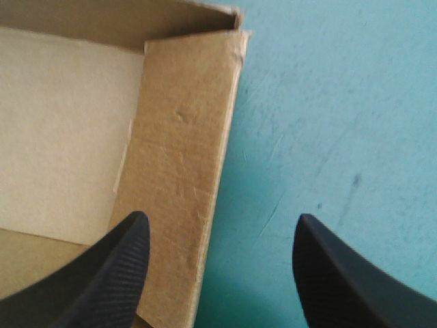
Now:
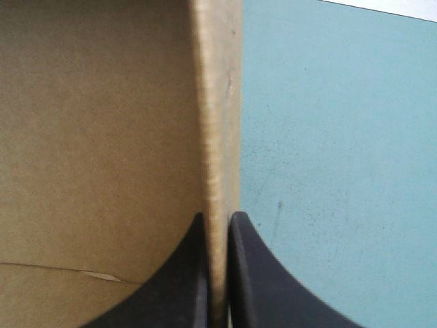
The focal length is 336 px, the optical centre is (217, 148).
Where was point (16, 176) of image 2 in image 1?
out of view
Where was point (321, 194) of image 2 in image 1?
[427, 168]
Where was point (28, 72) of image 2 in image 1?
out of view
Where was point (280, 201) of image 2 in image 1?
[358, 175]
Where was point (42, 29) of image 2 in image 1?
out of view
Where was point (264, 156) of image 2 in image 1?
[342, 99]
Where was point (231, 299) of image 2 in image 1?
on the gripper
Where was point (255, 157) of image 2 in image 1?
[327, 100]
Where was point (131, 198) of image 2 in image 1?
out of view
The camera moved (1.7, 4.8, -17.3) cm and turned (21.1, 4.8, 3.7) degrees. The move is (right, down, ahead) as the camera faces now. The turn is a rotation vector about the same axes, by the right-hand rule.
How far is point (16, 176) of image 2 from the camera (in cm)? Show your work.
In image 1: out of view, so can't triangulate
Estimated depth ≈ 19.1 cm
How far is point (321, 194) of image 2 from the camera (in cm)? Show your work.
In image 1: (427, 168)
Lens distortion: small
Corrected for the turn = (427, 168) rotated by (-21.1, -4.8, -3.7) degrees = (410, 283)
Disparity in x = 410 - 321 = 89 px
Pixels from centre = 410 - 217 = 193 px
Depth = (focal length × move right - pixels from centre × move ahead) / disparity = (336 × 1.7 - 193 × (-17.3)) / 89 = (571.2 - (-3338.9)) / 89 = 3910.1 / 89 = 43.9 cm
